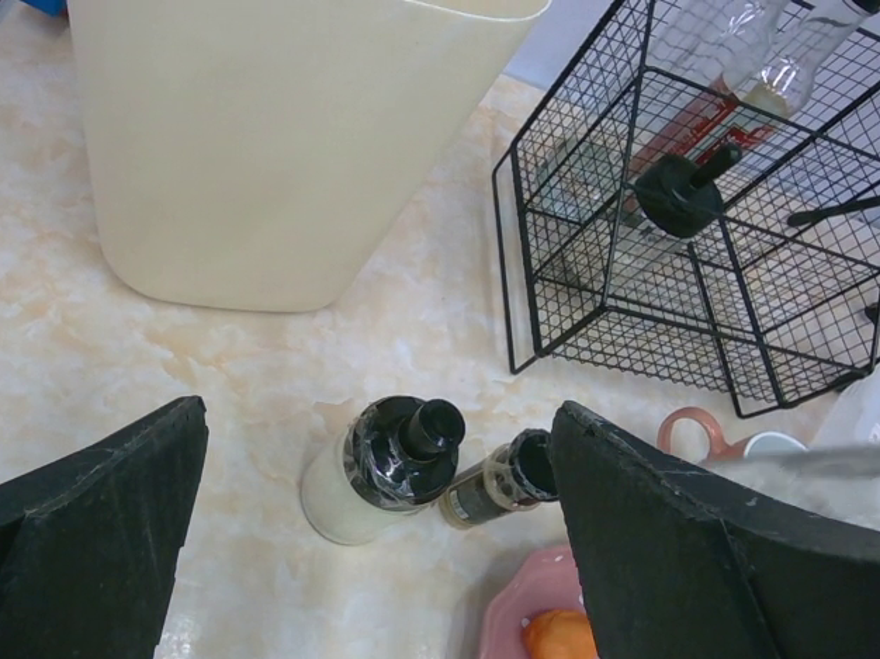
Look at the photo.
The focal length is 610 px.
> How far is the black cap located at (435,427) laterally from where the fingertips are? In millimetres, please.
Right 29 millimetres.
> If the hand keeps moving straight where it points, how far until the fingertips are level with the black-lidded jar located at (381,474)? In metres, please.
0.059 metres.
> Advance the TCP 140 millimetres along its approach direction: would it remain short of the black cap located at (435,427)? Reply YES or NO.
NO.
